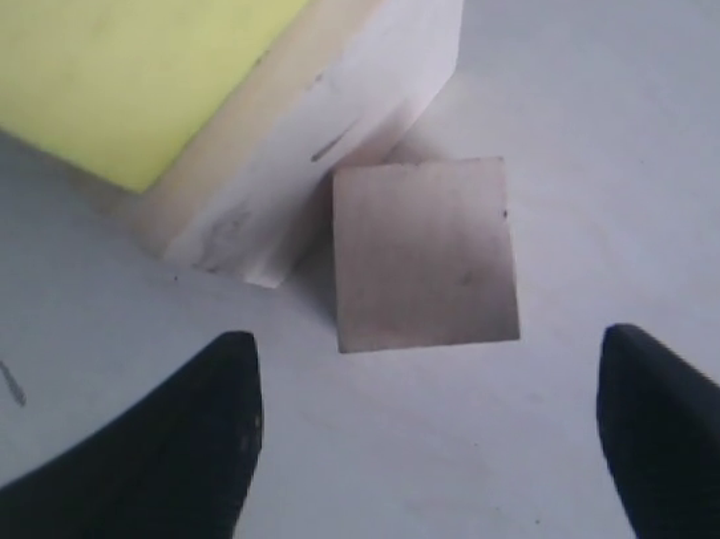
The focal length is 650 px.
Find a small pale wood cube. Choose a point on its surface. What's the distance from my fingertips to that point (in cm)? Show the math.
Where the fingertips would meet: pixel (430, 378), depth ~ 12.0 cm
Small pale wood cube: pixel (425, 263), depth ~ 13.9 cm
Forward = object depth - fingertip depth = 13.9 - 12.0 = 1.9 cm
Right of the fingertips ~ -0.1 cm
Down from the fingertips ~ -1.9 cm
Straight-line distance = sqrt(forward**2 + right**2 + down**2) = sqrt(1.9**2 + (-0.1)**2 + (-1.9)**2) = 2.7 cm
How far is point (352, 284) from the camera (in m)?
0.138
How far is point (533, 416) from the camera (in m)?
0.171
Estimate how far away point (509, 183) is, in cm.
18.3
